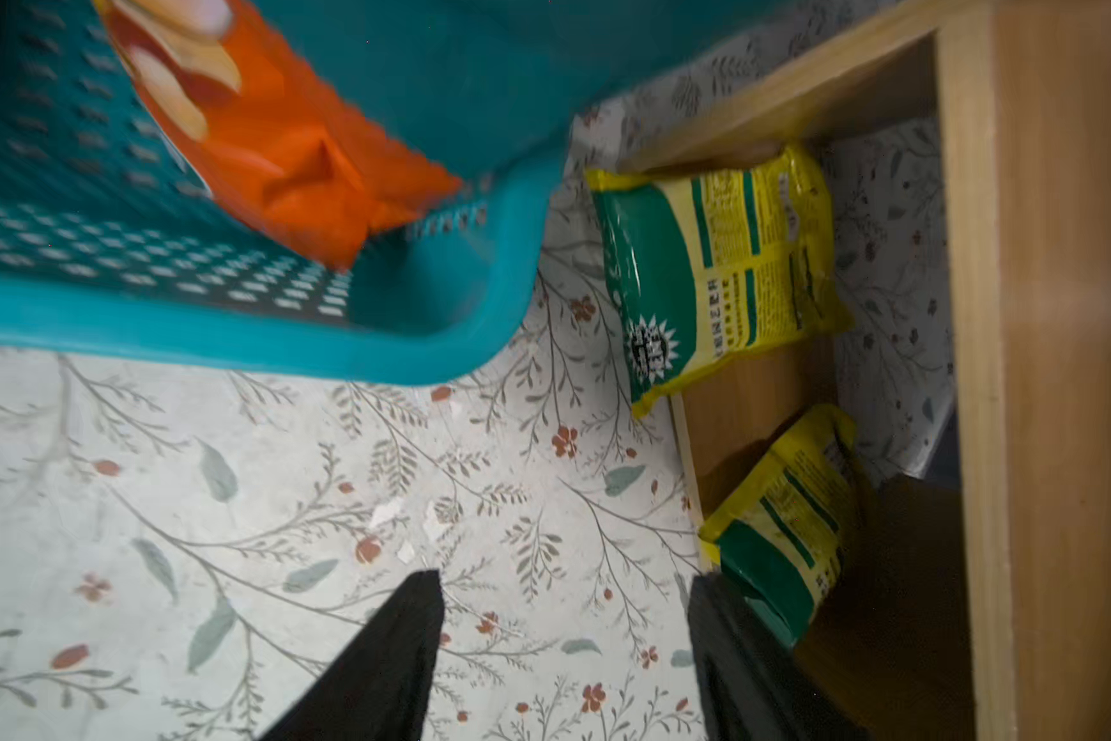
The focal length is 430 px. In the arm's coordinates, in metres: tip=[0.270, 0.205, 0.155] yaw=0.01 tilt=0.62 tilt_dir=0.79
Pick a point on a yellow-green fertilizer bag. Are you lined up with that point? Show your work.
Yellow-green fertilizer bag: at (719, 241)
Going straight down, the gripper lands at: (448, 439)
Gap right in the picture ≈ 0.142 m
Gap up in the picture ≈ 0.104 m
Picture right, in the arm's axes = (cos(yaw), sin(yaw)) = (cos(0.01), sin(0.01)) = (1.000, 0.010)
Picture up, in the arm's axes = (-sin(yaw), cos(yaw)) = (-0.010, 1.000)
Move = gap right × picture right + gap up × picture up = 0.142 × (1.000, 0.010) + 0.104 × (-0.010, 1.000) = (0.141, 0.105) m
New position = tip + move = (0.270, 0.205) + (0.141, 0.105) = (0.411, 0.310) m
Distance to move = √(0.141² + 0.105²) = 0.176 m
Lined up (within 0.02 m)? 0.176 ≥ 0.02, so no
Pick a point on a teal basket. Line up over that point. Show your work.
Teal basket: at (114, 265)
Going straight down, the gripper lands at: (448, 439)
Gap right in the picture ≈ -0.099 m
Gap up in the picture ≈ 0.070 m
Picture right, in the arm's axes = (cos(yaw), sin(yaw)) = (cos(0.01), sin(0.01)) = (1.000, 0.010)
Picture up, in the arm's axes = (-sin(yaw), cos(yaw)) = (-0.010, 1.000)
Move = gap right × picture right + gap up × picture up = -0.099 × (1.000, 0.010) + 0.070 × (-0.010, 1.000) = (-0.100, 0.069) m
New position = tip + move = (0.270, 0.205) + (-0.100, 0.069) = (0.170, 0.274) m
Distance to move = √((-0.100)² + 0.069²) = 0.121 m
Lined up already (within 0.02 m)? 0.121 ≥ 0.02, so no
